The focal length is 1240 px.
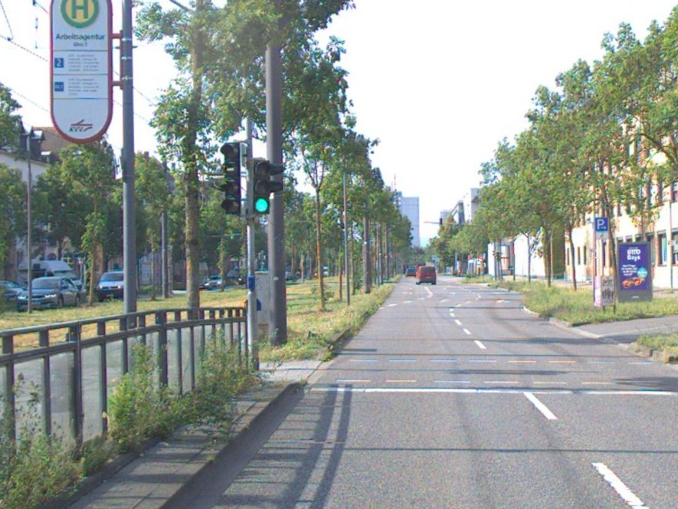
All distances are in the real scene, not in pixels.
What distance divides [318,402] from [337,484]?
5723mm

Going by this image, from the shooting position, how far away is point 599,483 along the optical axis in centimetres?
913

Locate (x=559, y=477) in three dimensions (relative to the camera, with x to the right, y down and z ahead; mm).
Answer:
(1701, 1644, 9433)

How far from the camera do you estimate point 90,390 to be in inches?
347

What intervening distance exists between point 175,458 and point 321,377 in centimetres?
916

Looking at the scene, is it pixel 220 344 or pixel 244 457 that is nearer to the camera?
pixel 244 457

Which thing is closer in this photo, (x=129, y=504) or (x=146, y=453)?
(x=129, y=504)

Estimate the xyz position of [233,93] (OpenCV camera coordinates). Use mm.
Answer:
(-2339, -3410, 27906)

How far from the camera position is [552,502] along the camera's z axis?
8334 millimetres

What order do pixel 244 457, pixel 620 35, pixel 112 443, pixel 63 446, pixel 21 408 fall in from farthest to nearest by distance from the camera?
pixel 620 35 > pixel 244 457 > pixel 112 443 > pixel 63 446 > pixel 21 408

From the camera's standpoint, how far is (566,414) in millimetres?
13668

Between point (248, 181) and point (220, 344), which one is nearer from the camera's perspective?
point (220, 344)

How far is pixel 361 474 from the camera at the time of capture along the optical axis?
9.62 meters

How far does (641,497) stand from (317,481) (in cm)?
243

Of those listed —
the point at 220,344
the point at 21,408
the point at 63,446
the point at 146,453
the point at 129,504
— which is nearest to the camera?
the point at 21,408

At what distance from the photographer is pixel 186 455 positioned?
9.62 meters

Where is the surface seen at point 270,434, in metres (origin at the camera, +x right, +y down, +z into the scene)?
(-0.65, 1.65, 12.01)

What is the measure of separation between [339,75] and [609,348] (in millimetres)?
8460

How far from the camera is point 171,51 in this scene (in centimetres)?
1793

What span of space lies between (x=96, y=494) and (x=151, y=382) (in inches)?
79.8

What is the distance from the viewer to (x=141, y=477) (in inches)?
342

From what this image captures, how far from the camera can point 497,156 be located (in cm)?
7879

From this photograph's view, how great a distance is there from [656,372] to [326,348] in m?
6.51
